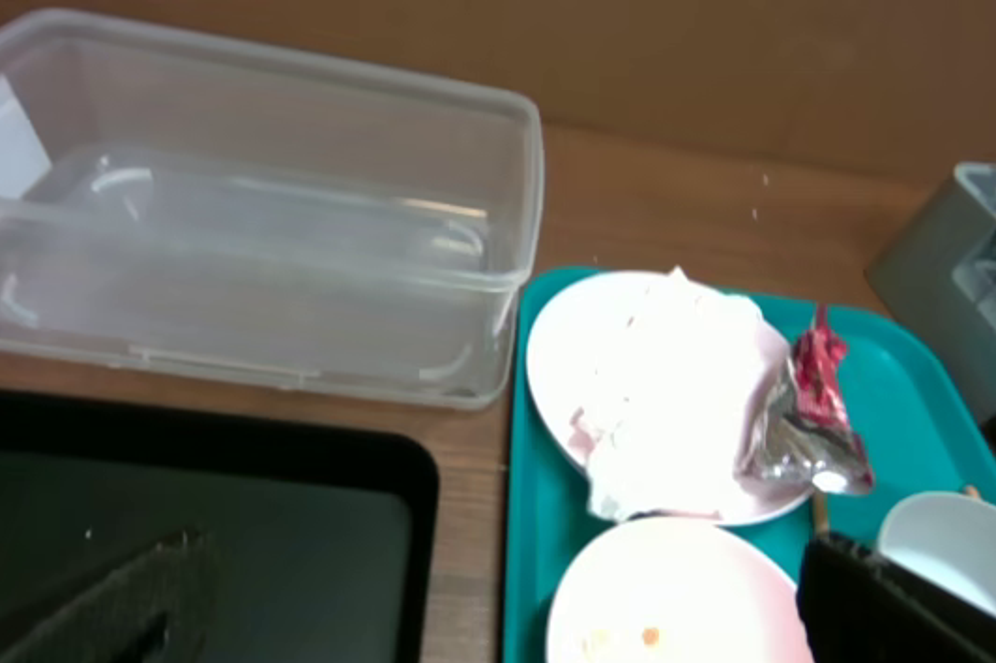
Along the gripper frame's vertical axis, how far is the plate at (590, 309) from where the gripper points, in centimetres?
8.9 down
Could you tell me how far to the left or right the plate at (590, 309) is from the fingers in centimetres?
5.3 to the right
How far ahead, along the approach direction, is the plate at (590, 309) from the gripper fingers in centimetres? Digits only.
30.3
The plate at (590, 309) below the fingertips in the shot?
no
